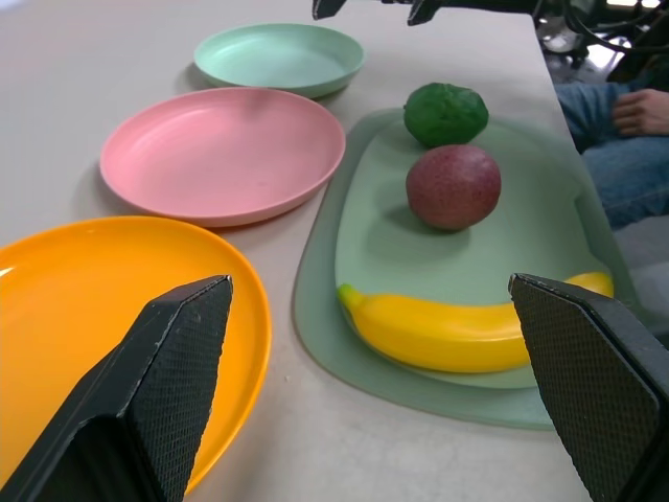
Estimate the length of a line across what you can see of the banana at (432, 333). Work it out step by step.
Actual span: about 3.3 cm
Edge pixels: (429, 368), (436, 303)
Span in pixels = sqrt((436 - 429)^2 + (368 - 303)^2) = 65 px
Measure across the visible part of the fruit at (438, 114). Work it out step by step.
Actual span: about 6.9 cm
Edge pixels: (403, 119), (486, 108)
Span in pixels = sqrt((486 - 403)^2 + (119 - 108)^2) = 84 px
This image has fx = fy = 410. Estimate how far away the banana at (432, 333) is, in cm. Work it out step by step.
Depth = focal length * actual span / span in pixels = 410 * 3.3 / 65 = 20.8 cm
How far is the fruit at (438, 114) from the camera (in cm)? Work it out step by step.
Depth = focal length * actual span / span in pixels = 410 * 6.9 / 84 = 33.7 cm
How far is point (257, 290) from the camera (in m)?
0.230
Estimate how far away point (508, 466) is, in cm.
18.8
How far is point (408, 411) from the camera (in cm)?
20.5
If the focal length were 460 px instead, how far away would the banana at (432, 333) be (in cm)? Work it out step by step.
Depth = focal length * actual span / span in pixels = 460 * 3.3 / 65 = 23.4 cm
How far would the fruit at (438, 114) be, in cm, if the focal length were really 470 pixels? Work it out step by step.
Depth = focal length * actual span / span in pixels = 470 * 6.9 / 84 = 38.6 cm
